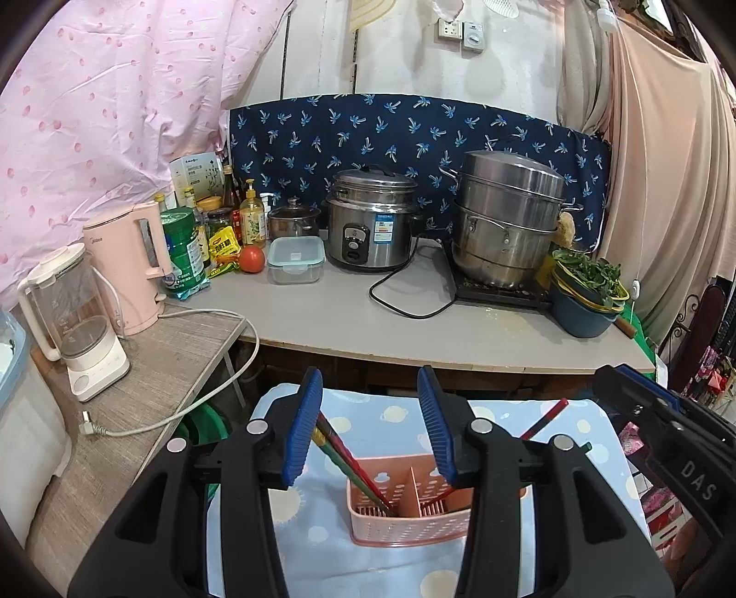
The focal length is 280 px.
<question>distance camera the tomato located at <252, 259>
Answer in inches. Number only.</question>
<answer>28.4</answer>
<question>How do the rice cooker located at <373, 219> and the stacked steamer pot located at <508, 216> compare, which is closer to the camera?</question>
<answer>stacked steamer pot</answer>
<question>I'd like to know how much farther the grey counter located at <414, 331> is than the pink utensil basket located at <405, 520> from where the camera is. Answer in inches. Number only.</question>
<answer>15.6</answer>
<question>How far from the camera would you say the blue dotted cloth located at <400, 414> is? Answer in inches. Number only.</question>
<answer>17.2</answer>
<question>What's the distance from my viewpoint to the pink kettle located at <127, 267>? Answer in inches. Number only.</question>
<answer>15.5</answer>
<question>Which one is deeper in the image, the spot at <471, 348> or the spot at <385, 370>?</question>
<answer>spot at <385, 370></answer>
